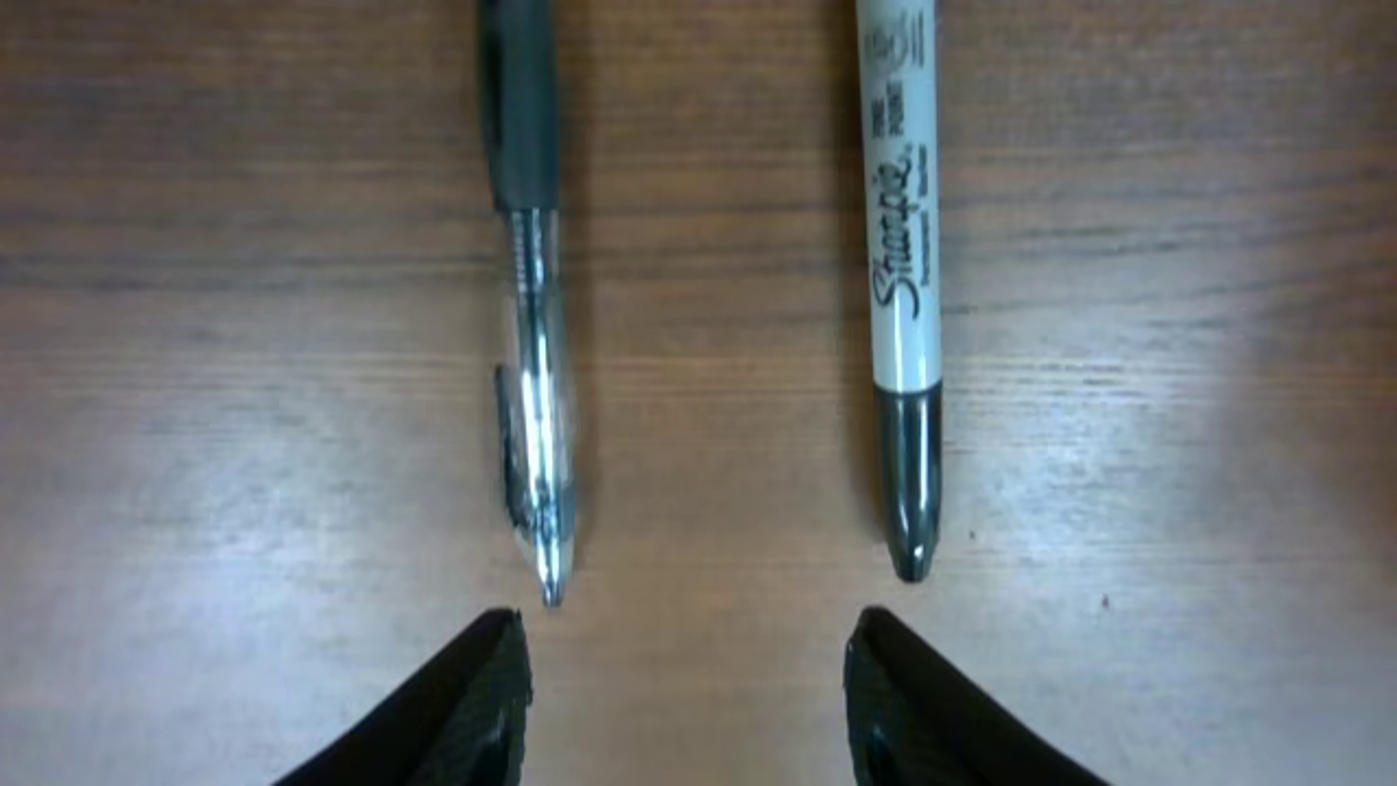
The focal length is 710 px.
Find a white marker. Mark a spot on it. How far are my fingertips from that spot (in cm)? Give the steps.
Where the fingertips would meet: pixel (693, 645), depth ~ 9.5 cm
White marker: pixel (904, 494), depth ~ 14.2 cm
Ahead = object depth - fingertip depth = 14.2 - 9.5 = 4.7 cm
Right of the fingertips ~ 4.2 cm
Down from the fingertips ~ -1.4 cm
Total distance = sqrt(ahead**2 + right**2 + down**2) = sqrt(4.7**2 + 4.2**2 + (-1.4)**2) = 6.5 cm
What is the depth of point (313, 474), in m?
0.15
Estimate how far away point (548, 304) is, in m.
0.13
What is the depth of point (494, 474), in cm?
14.9
